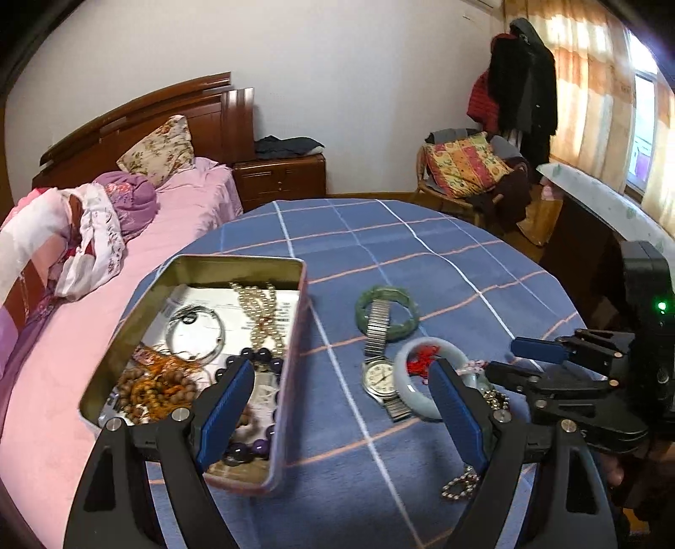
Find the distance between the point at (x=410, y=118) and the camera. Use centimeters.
Around 160.3 cm

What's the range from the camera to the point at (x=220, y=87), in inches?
Around 42.9 in

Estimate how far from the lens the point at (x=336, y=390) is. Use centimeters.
Around 19.1 cm

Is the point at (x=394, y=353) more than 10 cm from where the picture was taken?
Yep

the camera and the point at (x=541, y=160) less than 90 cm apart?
Nope

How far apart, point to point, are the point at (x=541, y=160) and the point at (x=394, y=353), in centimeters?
Around 191.2 cm

